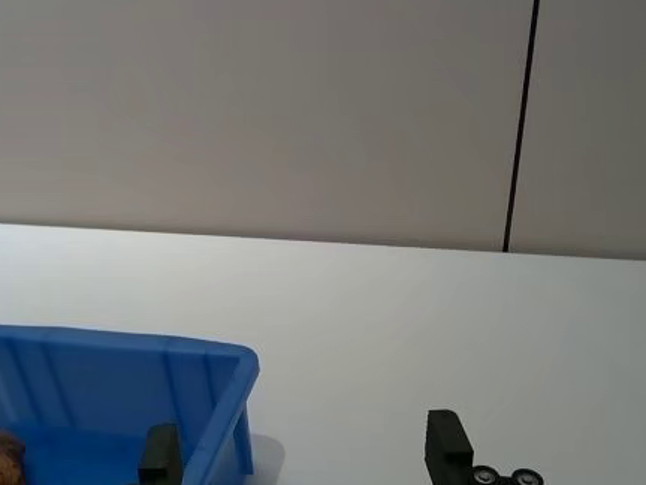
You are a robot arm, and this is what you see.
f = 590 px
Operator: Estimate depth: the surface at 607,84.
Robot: Roughly 18.0 inches from the viewpoint.
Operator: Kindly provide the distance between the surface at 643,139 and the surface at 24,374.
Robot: It comes to 18.5 inches.
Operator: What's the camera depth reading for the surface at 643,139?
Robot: I'd say 18.5 inches.
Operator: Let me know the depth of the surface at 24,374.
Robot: Close to 13.0 inches.
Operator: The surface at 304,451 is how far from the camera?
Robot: Roughly 13.0 inches.
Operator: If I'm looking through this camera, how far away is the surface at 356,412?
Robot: Its depth is about 14.1 inches.
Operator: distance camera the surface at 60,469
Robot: 12.4 inches.
